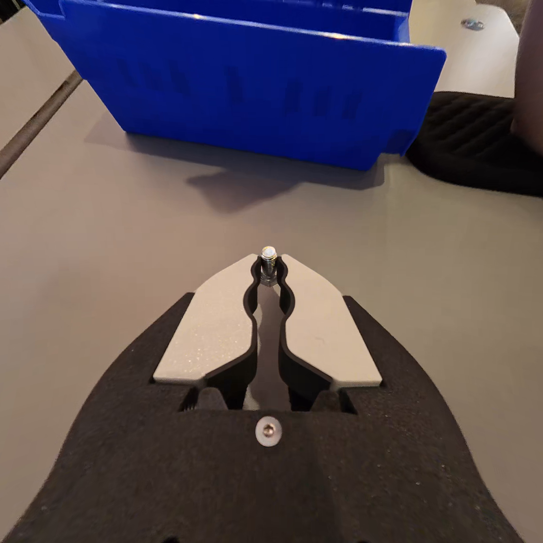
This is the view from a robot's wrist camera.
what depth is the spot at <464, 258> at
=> Roughly 0.194 m.
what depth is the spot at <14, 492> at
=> Roughly 0.128 m.
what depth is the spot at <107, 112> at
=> Roughly 0.260 m.
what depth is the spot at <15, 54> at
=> Roughly 0.304 m.
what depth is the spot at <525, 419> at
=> Roughly 0.147 m.
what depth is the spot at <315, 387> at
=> Roughly 0.068 m.
